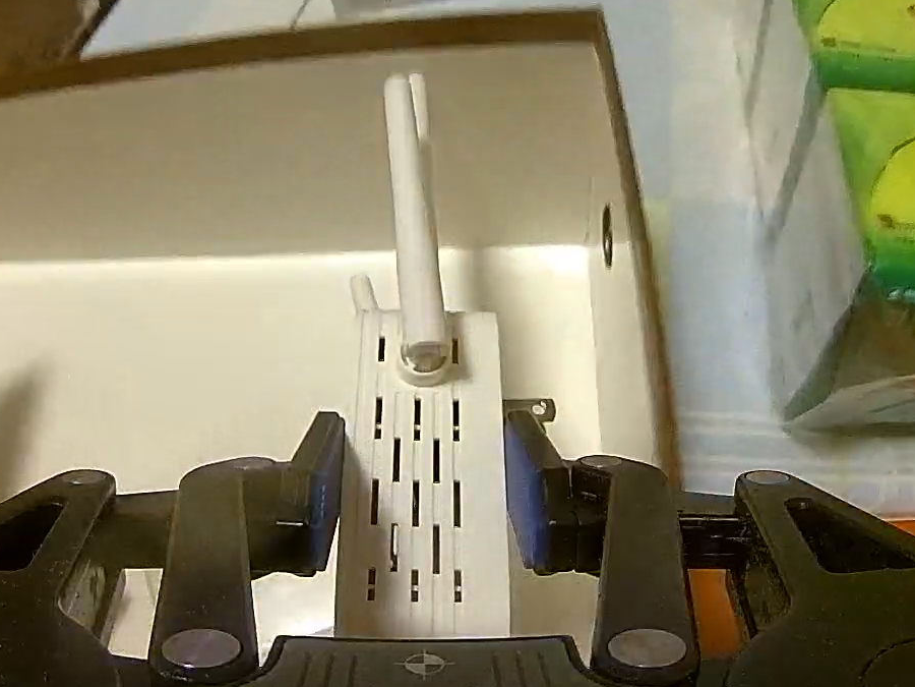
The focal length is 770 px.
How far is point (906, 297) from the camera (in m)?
0.180
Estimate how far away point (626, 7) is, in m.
0.416
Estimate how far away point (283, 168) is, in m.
0.291
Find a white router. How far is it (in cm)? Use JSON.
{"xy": [422, 564], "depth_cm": 11.8}
